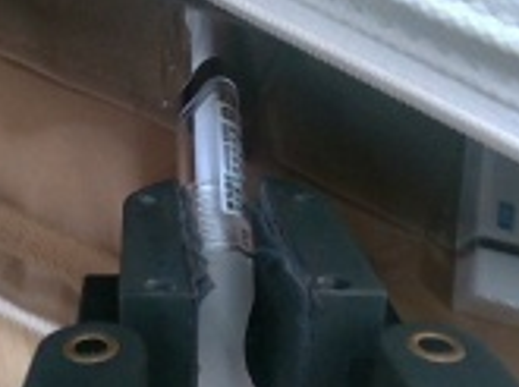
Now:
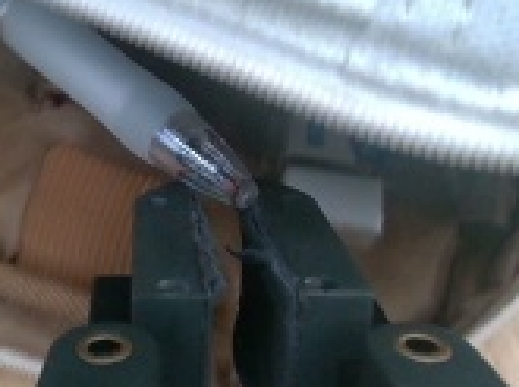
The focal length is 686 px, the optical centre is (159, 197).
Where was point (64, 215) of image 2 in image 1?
hidden
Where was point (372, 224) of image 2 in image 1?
out of view
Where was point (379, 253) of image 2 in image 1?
out of view
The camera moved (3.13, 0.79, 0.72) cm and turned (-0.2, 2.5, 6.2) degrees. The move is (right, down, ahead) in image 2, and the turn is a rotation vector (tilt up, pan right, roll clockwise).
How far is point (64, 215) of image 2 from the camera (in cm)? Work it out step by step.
Same point in image 1: hidden, so can't triangulate
Depth by eye ≈ 12.5 cm
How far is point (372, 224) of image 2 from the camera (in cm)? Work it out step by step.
Same point in image 1: out of view, so can't triangulate
Depth by eye ≈ 11.9 cm
